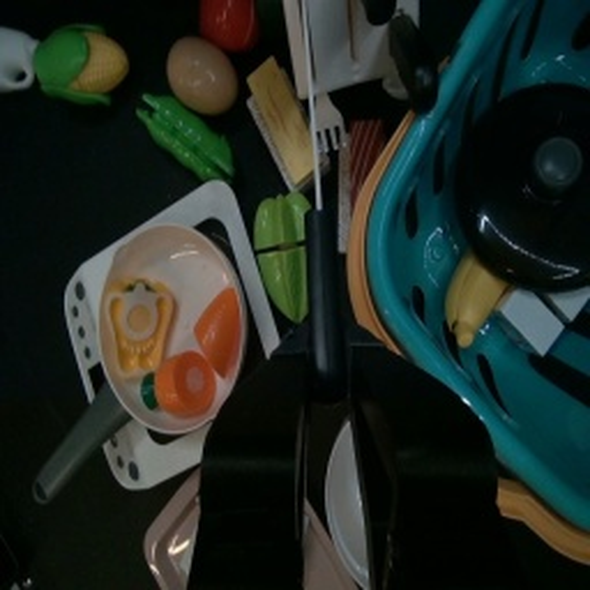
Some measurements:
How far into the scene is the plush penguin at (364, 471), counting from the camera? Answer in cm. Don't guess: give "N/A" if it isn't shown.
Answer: N/A
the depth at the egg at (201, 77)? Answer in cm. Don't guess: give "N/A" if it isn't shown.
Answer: roughly 27cm
